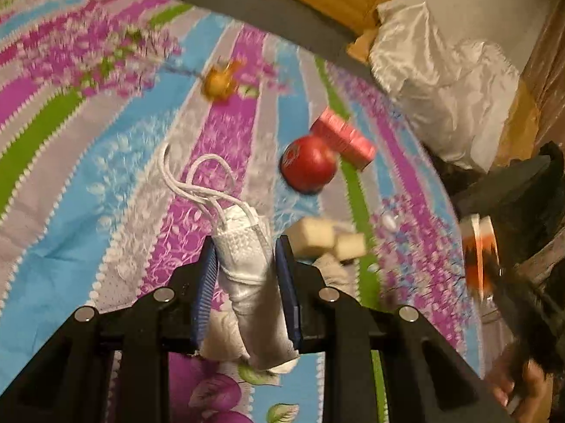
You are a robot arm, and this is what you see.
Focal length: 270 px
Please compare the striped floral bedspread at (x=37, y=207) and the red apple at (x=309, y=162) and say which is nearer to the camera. Going with the striped floral bedspread.
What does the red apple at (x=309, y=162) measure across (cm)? About 7.7 cm, judging by the image.
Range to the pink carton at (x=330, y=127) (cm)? It's 47.0 cm away.
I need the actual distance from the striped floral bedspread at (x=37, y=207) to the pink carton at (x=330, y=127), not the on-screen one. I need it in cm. roughly 46.7 cm
